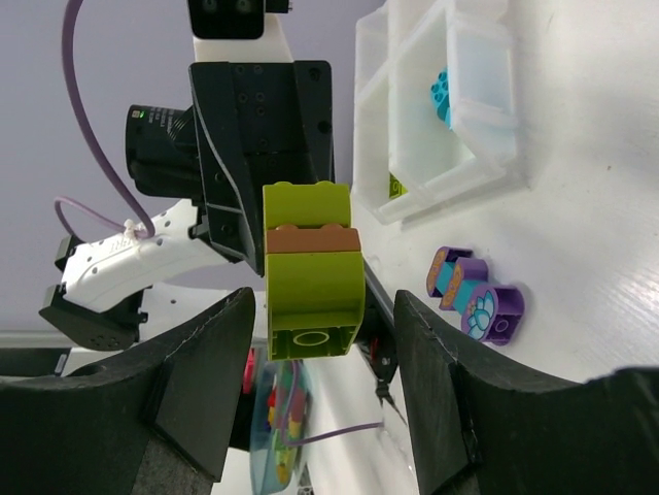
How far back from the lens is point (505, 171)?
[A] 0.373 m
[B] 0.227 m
A
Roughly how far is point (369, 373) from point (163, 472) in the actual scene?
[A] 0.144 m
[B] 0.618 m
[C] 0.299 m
B
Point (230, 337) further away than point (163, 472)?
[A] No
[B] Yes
B
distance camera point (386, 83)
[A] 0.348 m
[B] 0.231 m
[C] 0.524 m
C
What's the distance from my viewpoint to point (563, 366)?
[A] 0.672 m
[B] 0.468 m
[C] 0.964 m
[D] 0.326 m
D
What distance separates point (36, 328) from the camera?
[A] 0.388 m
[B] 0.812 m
B
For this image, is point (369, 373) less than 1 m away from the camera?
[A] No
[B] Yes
B
